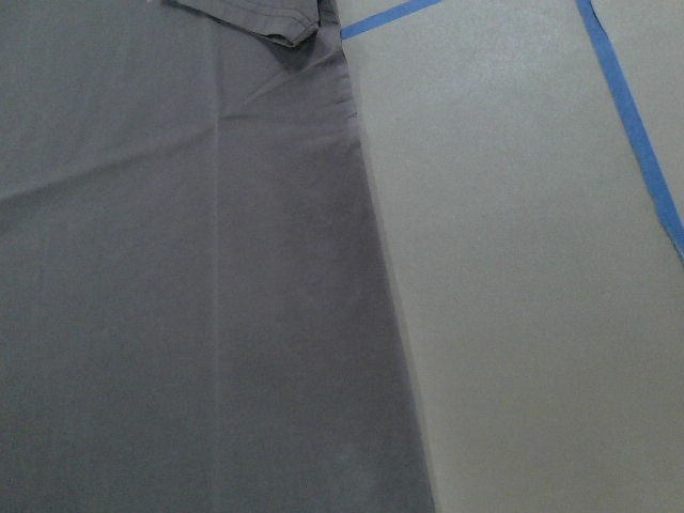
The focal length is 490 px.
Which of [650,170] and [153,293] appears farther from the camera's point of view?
[153,293]

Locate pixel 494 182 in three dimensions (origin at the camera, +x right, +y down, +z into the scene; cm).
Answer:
(9.2, -4.4, 30.2)

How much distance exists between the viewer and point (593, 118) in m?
0.291

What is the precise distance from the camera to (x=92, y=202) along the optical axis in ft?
1.311

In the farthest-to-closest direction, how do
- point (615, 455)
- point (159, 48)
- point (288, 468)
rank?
point (159, 48) → point (288, 468) → point (615, 455)

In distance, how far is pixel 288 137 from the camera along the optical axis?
35.5cm

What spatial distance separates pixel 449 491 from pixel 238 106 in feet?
0.977

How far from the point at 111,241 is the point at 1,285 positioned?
11.5 cm

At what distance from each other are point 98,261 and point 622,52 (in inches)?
15.29

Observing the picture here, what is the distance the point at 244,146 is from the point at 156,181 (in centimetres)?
7.7

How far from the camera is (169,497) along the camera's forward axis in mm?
321

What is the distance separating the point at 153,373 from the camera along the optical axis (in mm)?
346

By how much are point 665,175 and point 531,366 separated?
0.421 feet

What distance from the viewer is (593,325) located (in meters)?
0.267

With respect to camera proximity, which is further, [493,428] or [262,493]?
[262,493]

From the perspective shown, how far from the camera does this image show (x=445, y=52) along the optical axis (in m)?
0.331

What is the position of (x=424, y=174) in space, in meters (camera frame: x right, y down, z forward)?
(0.052, -0.051, 0.317)

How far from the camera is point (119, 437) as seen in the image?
34.3 centimetres

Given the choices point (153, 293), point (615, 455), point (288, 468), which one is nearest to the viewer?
point (615, 455)

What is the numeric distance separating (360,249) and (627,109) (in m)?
0.177

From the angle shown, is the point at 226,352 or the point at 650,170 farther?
the point at 226,352

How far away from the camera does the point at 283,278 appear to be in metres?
0.330

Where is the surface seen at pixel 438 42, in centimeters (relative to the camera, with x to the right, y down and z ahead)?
(6.5, -14.4, 33.5)
